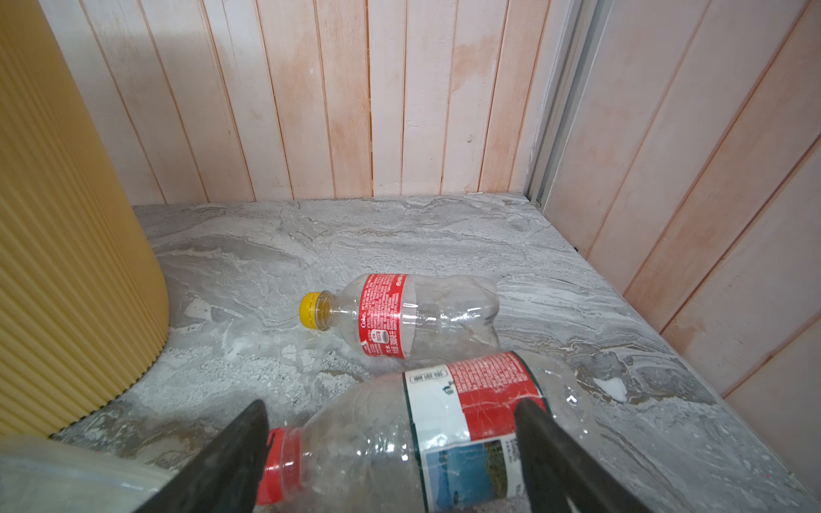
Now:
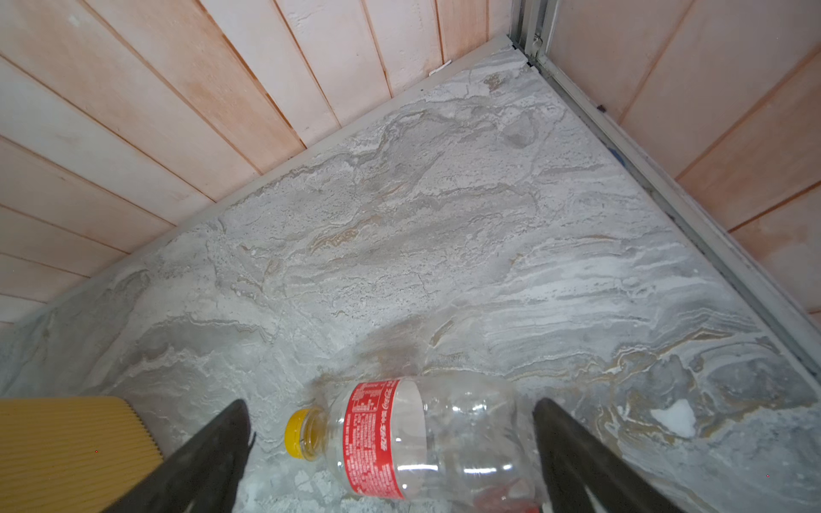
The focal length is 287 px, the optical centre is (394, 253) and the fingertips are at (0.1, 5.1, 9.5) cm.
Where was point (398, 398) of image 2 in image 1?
[409, 282]
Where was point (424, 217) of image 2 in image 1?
[447, 241]
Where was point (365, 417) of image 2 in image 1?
[381, 287]
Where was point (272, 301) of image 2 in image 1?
[317, 248]
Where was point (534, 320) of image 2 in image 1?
[513, 308]
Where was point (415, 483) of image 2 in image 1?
[412, 330]
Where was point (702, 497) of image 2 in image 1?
[631, 442]
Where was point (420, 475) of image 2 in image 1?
[418, 325]
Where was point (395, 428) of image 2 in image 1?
[405, 295]
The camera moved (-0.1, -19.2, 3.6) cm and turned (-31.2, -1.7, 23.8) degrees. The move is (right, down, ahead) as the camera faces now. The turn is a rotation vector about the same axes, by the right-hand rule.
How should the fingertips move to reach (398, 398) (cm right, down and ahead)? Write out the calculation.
Same point in image 1: (409, 282)
Lens distortion: small
Without the rotation = (409, 282) rotated by (31.2, 1.7, -23.8) degrees = (396, 109)
Shift in y = 109 − 398 = -289 px
Pixels from centre = 109 − 253 = -144 px
Depth = (focal length × move down − pixels from centre × move ahead) / shift = (287 × (-19.2) − (-144) × 3.6) / (-289) = (-5510.4 − (-518.4)) / (-289) = -4992 / (-289) = 17.3 cm
Right of the camera ≈ 0.3 cm
Down from the camera ≈ 8.2 cm
Offset = (right, down, depth) − fingertips = (0.3, 8.2, 17.3) − (0.1, 5.1, 9.5) = (0.2, 3.1, 7.8) cm
Between the fingers? no
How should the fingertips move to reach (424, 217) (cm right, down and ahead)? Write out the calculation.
Same point in image 1: (447, 241)
Lens distortion: small
Without the rotation = (447, 241) rotated by (31.2, 1.7, -23.8) degrees = (419, 37)
Shift in y = 37 − 217 = -180 px
Pixels from centre = 37 − 253 = -216 px
Depth = (focal length × move down − pixels from centre × move ahead) / shift = (287 × (-19.2) − (-216) × 3.6) / (-180) = (-5510.4 − (-777.6)) / (-180) = -4732.8 / (-180) = 26.3 cm
Right of the camera ≈ 2.8 cm
Down from the camera ≈ -3.1 cm
Offset = (right, down, depth) − fingertips = (2.8, -3.1, 26.3) − (0.1, 5.1, 9.5) = (2.7, -8.2, 16.8) cm
Between the fingers? no
